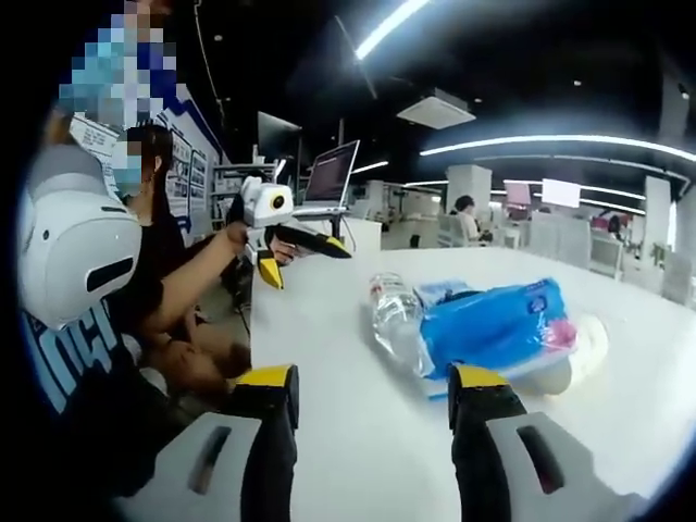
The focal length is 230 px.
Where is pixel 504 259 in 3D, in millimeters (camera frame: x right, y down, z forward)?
(526, -19, 810)

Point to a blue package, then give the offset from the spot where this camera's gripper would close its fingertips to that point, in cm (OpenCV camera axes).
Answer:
(495, 326), offset (8.7, -0.5, 3.3)

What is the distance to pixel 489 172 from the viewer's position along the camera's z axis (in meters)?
4.766

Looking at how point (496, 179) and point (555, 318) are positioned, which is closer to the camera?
point (555, 318)

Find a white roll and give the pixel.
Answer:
(582,348)

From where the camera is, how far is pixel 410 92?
8.592 ft

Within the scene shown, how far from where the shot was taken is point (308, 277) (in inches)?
19.42

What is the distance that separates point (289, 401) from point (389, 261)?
609 mm

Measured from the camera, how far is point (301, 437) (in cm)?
12.8

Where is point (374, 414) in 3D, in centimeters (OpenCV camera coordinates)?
(0.3, 12.2, 15.8)

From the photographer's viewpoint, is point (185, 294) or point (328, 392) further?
point (185, 294)

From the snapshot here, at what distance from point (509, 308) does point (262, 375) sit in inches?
6.89

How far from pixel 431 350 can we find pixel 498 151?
5513mm

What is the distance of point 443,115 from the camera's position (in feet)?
9.412

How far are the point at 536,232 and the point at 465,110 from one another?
8.252ft

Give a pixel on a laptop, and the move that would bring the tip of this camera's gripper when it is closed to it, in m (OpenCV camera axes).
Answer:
(325, 173), offset (-0.189, -0.408, 0.709)

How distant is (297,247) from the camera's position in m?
0.393

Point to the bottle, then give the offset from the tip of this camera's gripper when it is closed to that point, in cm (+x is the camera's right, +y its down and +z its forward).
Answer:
(394, 317), offset (1.3, 0.1, 11.2)

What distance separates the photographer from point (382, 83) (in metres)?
2.442

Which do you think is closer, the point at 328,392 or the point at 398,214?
the point at 328,392

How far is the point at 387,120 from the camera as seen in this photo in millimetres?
3670
